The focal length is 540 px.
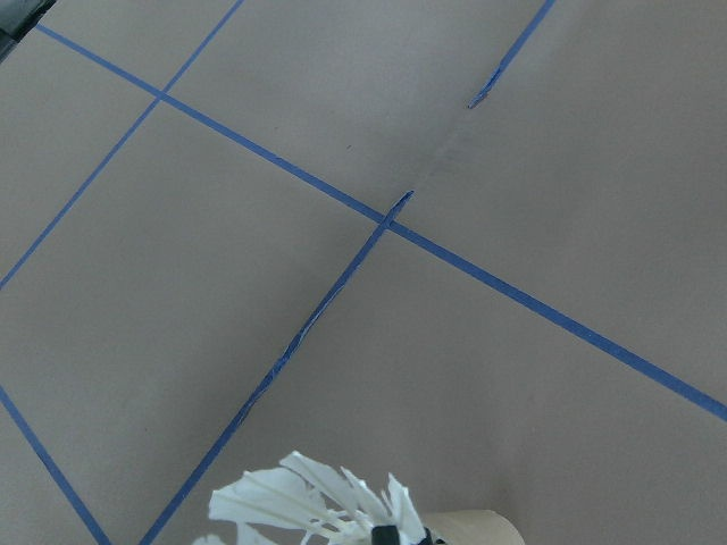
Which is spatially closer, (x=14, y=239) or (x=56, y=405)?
(x=56, y=405)

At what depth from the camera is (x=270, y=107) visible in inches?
24.96

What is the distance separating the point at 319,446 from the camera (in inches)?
18.06

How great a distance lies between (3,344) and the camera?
635 millimetres

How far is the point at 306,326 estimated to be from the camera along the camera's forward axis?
0.507m

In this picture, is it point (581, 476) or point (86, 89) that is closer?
point (581, 476)

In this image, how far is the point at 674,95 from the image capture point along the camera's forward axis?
1.544ft

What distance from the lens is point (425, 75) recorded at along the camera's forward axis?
573mm

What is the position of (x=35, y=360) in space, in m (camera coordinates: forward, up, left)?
(0.608, -0.089, 0.373)

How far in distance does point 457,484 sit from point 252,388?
20.5 cm

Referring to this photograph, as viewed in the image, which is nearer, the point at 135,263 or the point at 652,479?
the point at 652,479

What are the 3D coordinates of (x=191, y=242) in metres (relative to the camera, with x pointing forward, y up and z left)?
(0.596, 0.045, 0.192)

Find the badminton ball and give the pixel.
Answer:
(308, 504)

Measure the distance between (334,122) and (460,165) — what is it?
0.160 m

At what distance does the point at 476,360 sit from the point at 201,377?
0.877 feet

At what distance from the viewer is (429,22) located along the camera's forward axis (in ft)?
1.966

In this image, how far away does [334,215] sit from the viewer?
0.545 m

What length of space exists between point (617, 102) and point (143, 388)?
53.3 cm
